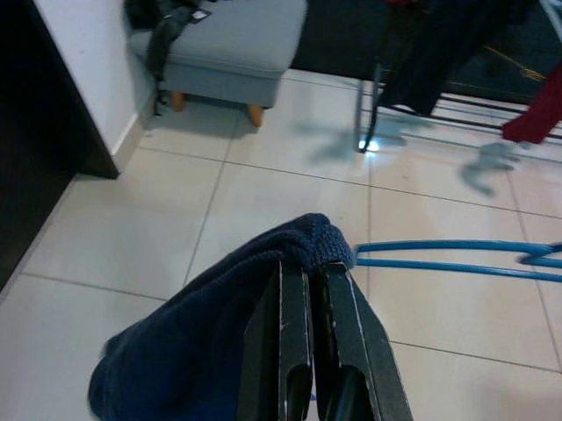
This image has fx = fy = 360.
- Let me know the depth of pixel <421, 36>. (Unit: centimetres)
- 104.3 centimetres
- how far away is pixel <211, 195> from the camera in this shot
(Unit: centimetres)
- 112.5 centimetres
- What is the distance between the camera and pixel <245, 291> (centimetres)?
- 10.7 centimetres
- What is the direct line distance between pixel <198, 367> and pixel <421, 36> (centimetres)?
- 115.9 centimetres
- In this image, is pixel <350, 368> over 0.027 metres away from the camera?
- yep
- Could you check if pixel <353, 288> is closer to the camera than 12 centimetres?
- yep
